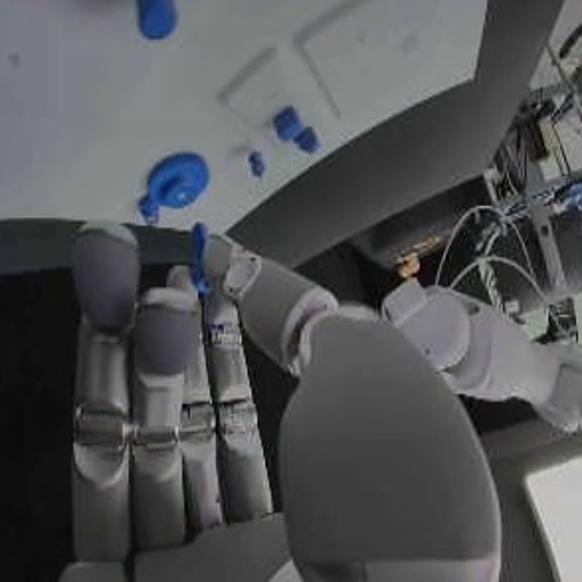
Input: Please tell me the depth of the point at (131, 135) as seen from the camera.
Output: approx. 177mm
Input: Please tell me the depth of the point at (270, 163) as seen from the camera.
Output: approx. 302mm
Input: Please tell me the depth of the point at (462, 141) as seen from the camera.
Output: approx. 395mm
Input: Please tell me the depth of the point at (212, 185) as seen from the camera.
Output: approx. 291mm
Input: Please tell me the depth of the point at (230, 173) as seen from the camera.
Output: approx. 286mm
